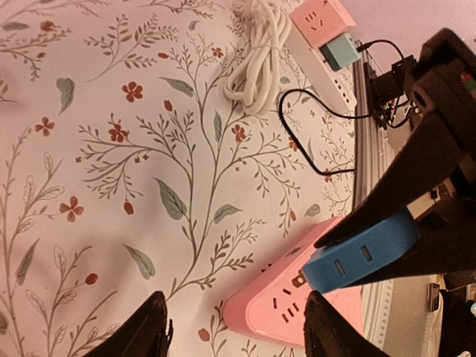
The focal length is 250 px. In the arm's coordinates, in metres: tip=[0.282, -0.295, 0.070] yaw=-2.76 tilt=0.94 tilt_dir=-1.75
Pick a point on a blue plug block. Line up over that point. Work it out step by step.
Blue plug block: pixel (338, 265)
Where the gripper would land: (169, 285)
Offset right in the picture ≈ 0.031 m
Offset up in the picture ≈ 0.015 m
Picture right, in the arm's axes = (cos(yaw), sin(yaw)) = (cos(-2.76), sin(-2.76)) = (-0.928, -0.372)
Picture up, in the arm's axes = (-sin(yaw), cos(yaw)) = (0.372, -0.928)
Move = offset right × picture right + offset up × picture up = 0.031 × (-0.928, -0.372) + 0.015 × (0.372, -0.928) = (-0.023, -0.025) m
Goal = tip + move = (0.282, -0.295) + (-0.023, -0.025) = (0.259, -0.320) m
Distance to move = √((-0.023)² + (-0.025)²) = 0.034 m
Lined up before moving (within 0.02 m)? 0.034 ≥ 0.02, so no
